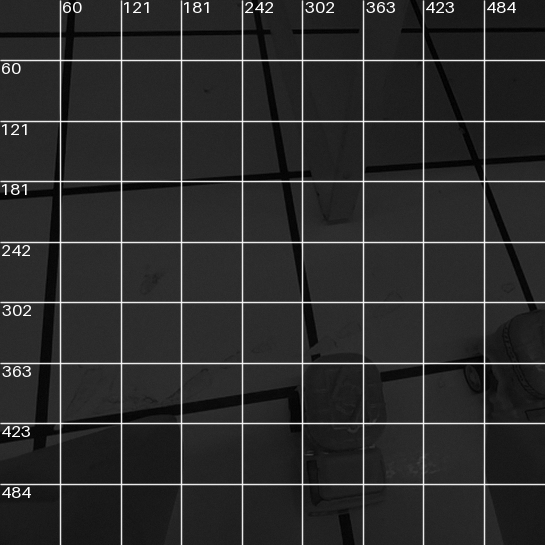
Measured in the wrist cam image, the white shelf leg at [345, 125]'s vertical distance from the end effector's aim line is 50 mm up.
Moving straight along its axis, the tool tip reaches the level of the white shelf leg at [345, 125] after 88 mm.
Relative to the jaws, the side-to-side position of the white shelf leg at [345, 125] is 4 mm right.
